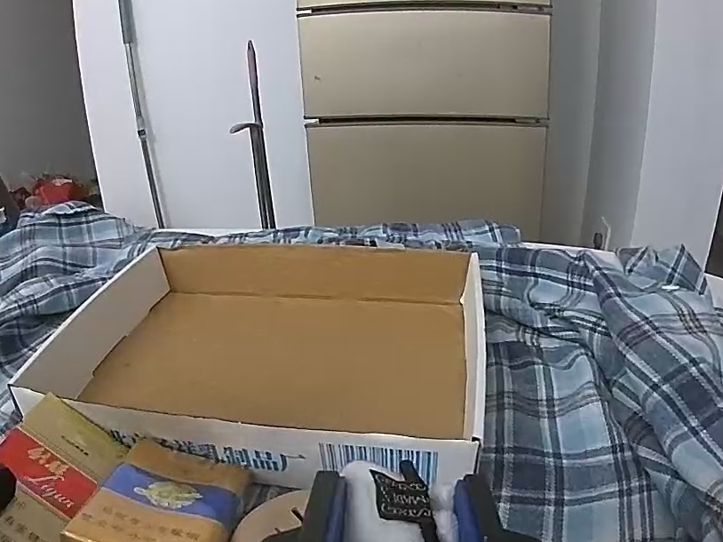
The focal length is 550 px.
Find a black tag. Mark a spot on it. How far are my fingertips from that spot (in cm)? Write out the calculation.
Where the fingertips would meet: pixel (397, 499), depth ≈ 12.9 cm
Black tag: pixel (397, 499), depth ≈ 11.2 cm
Forward = object depth - fingertip depth = 11.2 - 12.9 = -1.7 cm
Right of the fingertips ≈ 0.0 cm
Down from the fingertips ≈ -0.5 cm
Straight-line distance = √(forward² + right² + down²) = √((-1.7)² + 0.0² + (-0.5)²) = 1.8 cm
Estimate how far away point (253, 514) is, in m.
0.197
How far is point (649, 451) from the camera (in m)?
0.233
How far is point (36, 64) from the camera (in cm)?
242.3
